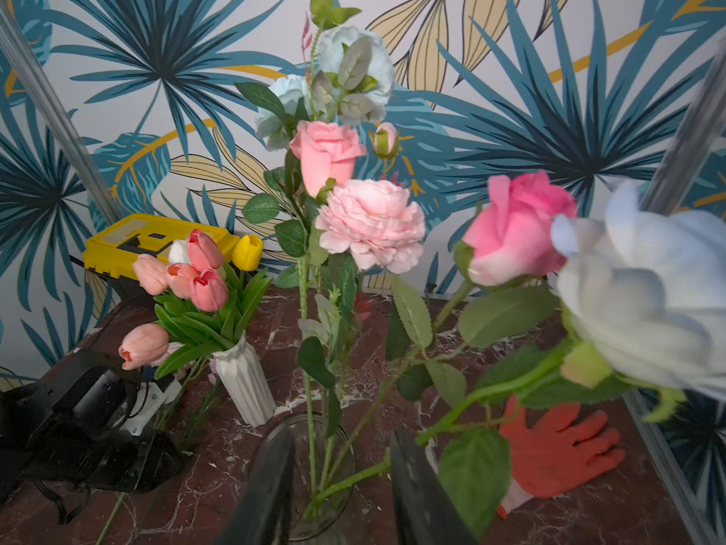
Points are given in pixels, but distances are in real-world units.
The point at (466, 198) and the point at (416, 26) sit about 292 millimeters from each other.
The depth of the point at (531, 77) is 504 millimeters.
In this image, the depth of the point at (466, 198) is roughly 631 millimeters.
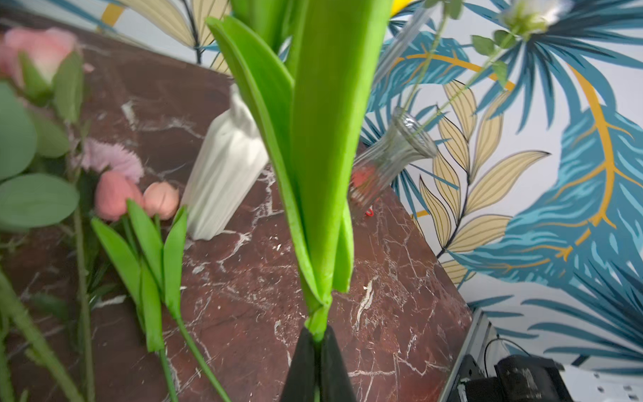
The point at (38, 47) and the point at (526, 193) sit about 860 millimeters from each other.
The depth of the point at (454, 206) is 711 millimeters.
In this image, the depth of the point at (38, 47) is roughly 197 millimeters.
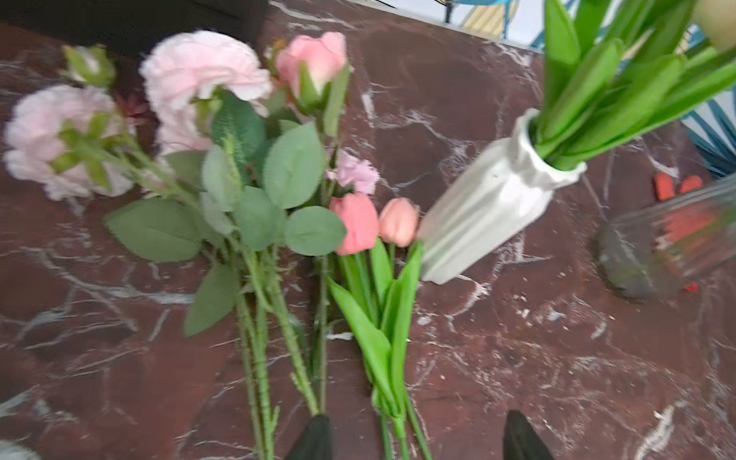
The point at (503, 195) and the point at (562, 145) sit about 51 millimeters from each other.
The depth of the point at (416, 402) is 334 millimeters.
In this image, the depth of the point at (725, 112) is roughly 658 millimeters.
